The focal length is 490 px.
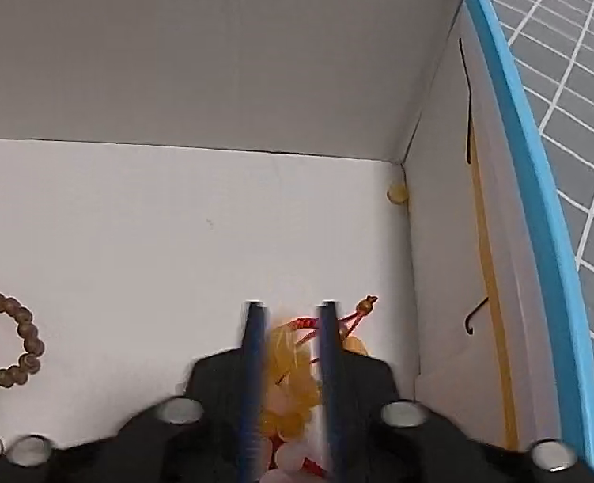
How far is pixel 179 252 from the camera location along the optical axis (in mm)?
224

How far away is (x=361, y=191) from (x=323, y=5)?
100mm

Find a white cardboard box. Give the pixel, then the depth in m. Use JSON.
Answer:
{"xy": [142, 39], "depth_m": 0.188}

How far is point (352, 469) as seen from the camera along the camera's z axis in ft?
0.231

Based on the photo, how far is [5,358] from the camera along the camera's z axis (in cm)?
19.2

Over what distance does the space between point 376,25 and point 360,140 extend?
0.072 meters

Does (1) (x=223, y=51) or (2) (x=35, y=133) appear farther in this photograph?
(2) (x=35, y=133)

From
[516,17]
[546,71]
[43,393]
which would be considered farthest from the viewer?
[516,17]

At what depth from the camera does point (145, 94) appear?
0.710 ft

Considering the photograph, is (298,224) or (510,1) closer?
(298,224)

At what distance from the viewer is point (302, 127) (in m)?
0.235

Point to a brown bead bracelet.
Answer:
[22, 332]

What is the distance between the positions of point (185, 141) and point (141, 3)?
0.087 metres

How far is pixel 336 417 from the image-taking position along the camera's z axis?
8.1cm

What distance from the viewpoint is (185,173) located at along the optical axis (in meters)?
0.244

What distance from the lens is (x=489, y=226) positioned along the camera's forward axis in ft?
0.438

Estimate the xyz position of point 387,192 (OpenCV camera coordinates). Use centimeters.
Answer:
(4.6, -2.4, 24.3)

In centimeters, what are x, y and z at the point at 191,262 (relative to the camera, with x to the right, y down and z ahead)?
(-4.9, 1.0, 22.2)

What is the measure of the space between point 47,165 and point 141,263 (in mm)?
84
